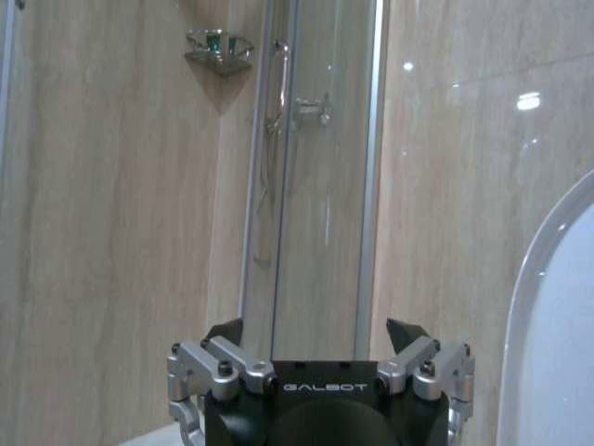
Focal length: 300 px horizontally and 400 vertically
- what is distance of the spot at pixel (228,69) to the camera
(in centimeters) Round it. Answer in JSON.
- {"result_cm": 144}
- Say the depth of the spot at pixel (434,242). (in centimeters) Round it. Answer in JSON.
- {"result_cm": 81}
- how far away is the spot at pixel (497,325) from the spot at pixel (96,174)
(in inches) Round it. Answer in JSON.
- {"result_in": 53}
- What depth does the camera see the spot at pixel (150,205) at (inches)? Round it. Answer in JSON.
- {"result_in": 51}
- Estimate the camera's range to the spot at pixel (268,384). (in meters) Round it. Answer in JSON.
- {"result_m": 0.12}
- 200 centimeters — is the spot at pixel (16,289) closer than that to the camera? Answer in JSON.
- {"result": true}
